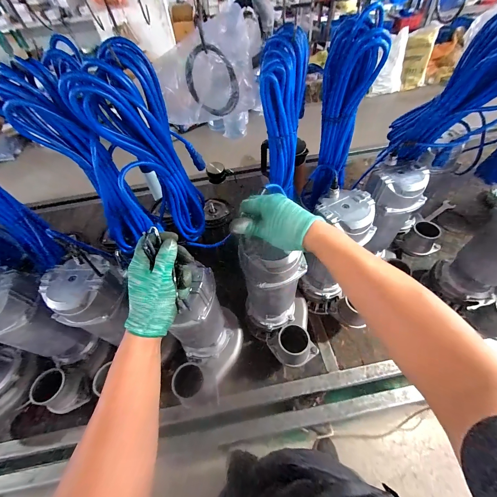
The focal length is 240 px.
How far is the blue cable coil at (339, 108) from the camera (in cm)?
42.8
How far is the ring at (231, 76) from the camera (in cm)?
35.0
